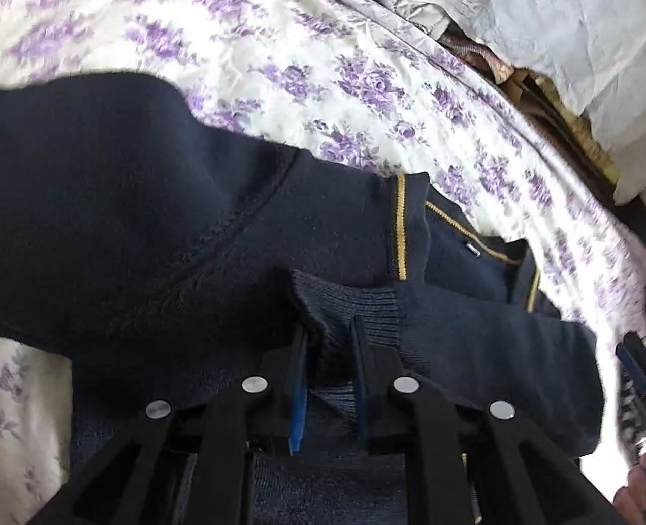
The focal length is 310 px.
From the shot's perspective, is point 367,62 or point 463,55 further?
point 463,55

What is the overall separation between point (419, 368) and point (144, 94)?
0.614ft

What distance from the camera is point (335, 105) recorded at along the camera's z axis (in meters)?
0.217

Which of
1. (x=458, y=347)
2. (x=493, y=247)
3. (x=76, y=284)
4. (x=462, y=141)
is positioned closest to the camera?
(x=76, y=284)

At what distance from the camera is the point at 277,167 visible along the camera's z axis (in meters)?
0.153

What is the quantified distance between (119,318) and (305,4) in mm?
331

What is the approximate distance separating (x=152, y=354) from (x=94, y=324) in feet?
0.080

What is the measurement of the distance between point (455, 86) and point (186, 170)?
30.8 centimetres

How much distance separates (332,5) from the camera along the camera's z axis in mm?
255

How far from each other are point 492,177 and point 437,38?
11.89 inches

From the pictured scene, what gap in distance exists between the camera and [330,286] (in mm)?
140

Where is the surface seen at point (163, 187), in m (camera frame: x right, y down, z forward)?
(-0.064, -0.029, 0.111)

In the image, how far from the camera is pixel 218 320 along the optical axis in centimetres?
11.0

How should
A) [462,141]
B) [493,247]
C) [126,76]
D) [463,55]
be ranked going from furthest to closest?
[463,55] → [462,141] → [493,247] → [126,76]

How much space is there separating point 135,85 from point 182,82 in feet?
0.180

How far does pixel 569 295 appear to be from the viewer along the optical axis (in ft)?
0.906

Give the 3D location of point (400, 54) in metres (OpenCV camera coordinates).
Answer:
(0.081, -0.215, 0.266)

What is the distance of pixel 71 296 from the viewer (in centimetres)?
8.5

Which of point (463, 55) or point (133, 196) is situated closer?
point (133, 196)

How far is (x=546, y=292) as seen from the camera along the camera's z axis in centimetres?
25.3

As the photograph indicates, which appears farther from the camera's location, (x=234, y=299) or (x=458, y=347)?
(x=458, y=347)

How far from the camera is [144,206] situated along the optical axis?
0.347 ft

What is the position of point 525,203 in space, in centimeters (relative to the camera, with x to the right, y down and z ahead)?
(22.9, -6.4, 29.5)
